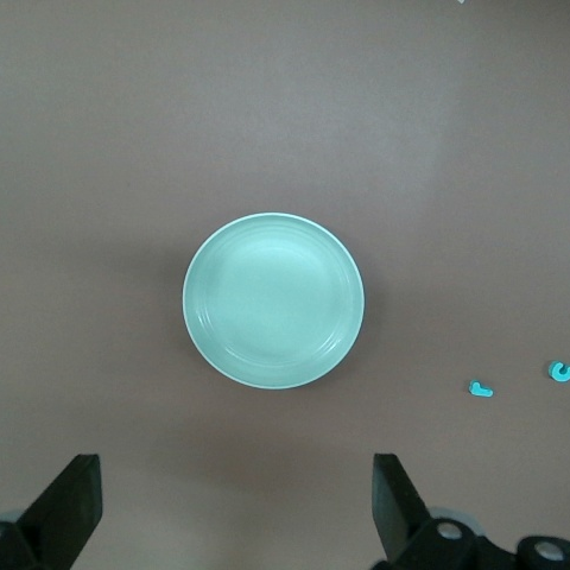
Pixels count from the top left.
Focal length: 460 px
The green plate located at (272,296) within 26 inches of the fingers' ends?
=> Yes.
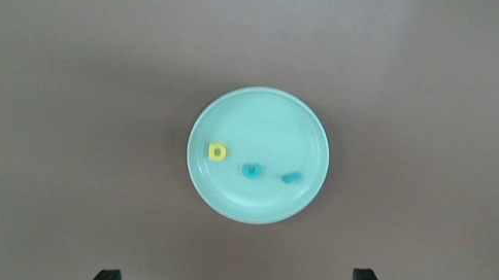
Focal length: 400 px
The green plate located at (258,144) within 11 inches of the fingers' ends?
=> No.
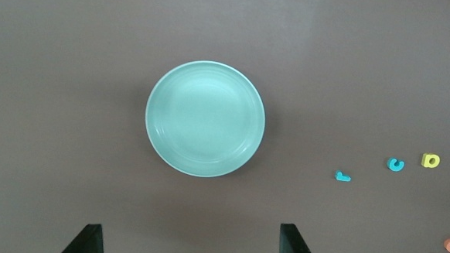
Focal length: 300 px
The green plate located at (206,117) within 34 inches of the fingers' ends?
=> Yes.
